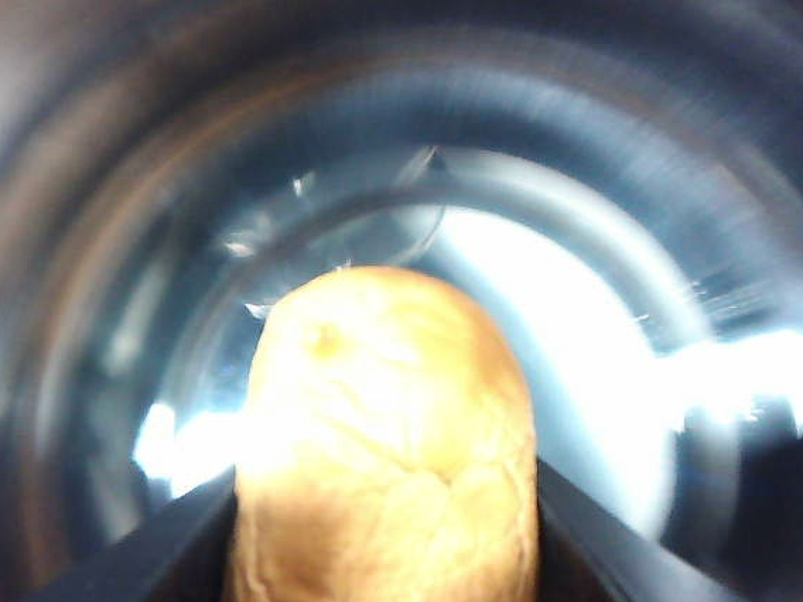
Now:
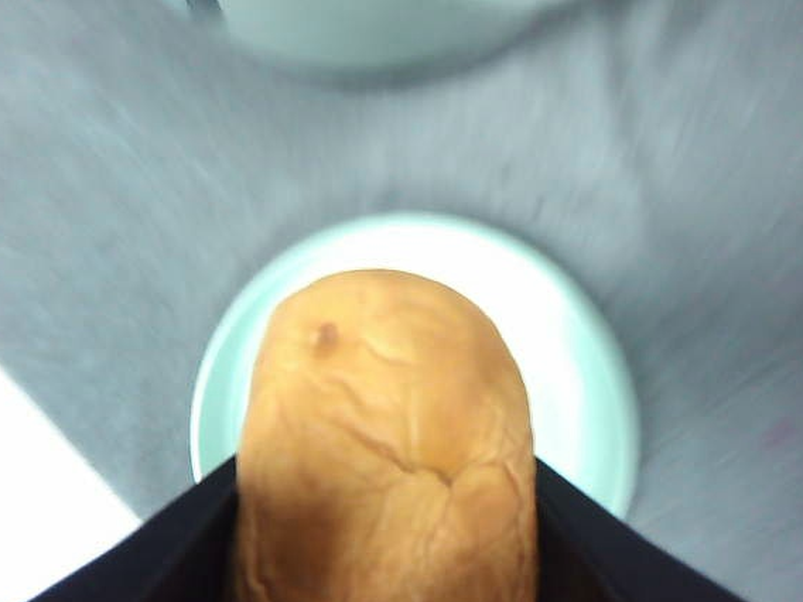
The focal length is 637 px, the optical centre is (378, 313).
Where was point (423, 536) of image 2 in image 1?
moved
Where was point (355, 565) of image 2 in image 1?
moved
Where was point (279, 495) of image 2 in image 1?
moved
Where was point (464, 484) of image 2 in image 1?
moved
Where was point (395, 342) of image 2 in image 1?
moved
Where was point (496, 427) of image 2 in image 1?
moved
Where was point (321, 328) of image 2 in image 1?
moved
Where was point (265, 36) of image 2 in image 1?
out of view
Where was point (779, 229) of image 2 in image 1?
out of view
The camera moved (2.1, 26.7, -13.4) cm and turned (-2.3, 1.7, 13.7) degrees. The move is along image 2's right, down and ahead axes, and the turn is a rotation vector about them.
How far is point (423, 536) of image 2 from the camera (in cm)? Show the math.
Same point in image 1: it moved, so can't triangulate
Depth ≈ 9.2 cm
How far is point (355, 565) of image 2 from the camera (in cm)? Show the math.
Same point in image 1: it moved, so can't triangulate
Depth ≈ 9.2 cm
